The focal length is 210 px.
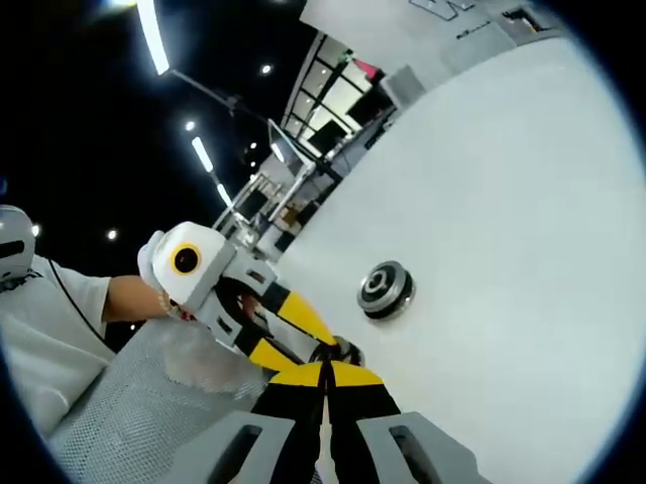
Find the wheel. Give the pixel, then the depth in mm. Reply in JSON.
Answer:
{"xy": [345, 351], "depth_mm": 132}

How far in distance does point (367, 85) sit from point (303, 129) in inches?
79.19

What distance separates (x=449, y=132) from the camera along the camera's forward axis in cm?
26.1

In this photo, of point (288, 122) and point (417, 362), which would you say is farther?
point (288, 122)

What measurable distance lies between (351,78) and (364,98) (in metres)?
0.492

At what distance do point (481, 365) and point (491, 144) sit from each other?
8.68 inches

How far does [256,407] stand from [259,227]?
4105 millimetres

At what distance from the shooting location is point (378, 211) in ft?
0.947

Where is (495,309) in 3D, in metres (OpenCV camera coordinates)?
(0.087, 0.027, 0.082)

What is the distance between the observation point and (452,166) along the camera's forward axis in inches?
7.77

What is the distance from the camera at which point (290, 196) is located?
2.372 feet

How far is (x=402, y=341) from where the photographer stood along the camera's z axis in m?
0.121

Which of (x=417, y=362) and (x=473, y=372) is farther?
(x=417, y=362)

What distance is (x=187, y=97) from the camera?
5.230 feet

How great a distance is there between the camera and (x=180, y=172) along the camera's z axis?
2.739 meters

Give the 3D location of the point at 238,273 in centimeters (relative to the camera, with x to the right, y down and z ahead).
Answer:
(-7.9, 1.6, 18.3)

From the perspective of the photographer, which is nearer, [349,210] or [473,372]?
[473,372]

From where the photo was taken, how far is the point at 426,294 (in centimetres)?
13.0
